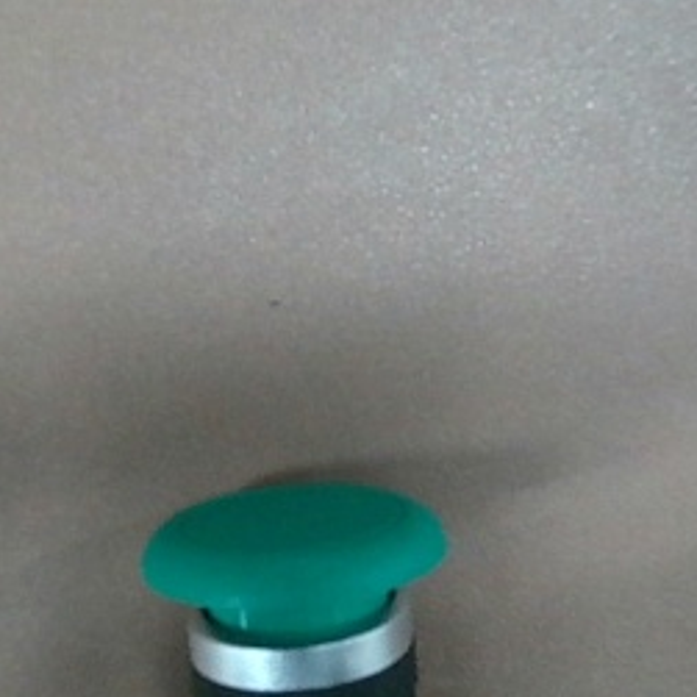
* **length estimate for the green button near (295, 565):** 35 millimeters
